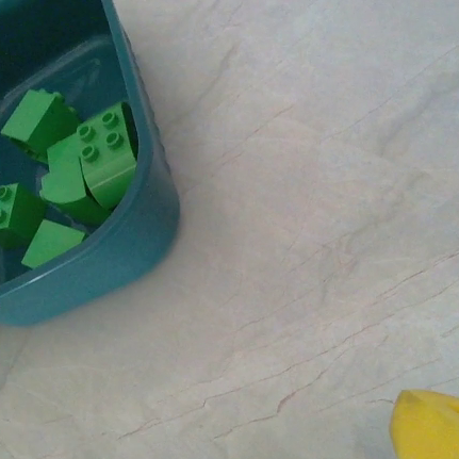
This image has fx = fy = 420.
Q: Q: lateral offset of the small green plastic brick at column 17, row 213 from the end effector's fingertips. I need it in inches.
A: left: 4.0 inches
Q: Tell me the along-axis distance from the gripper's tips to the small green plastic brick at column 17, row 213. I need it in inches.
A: 7.1 inches
